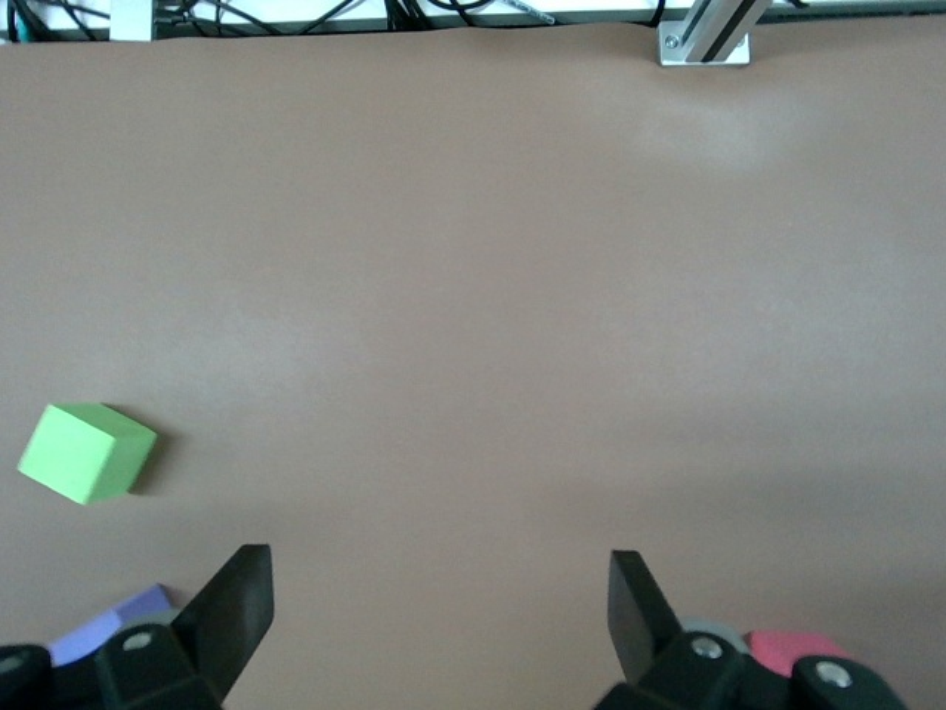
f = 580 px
### In the robot's wrist image, does the tool tip move up or down to aim at the purple block located at 80,642? Answer in a sentence.
Judging by the wrist camera, the tool tip reaches alignment with the purple block located at 80,642 by moving down.

### is the purple block located at 80,642 on the gripper's right side
no

### Depth of the purple block located at 80,642 from the viewer? Answer in a sentence.
The camera sees the purple block located at 80,642 at a depth of 0.44 m.

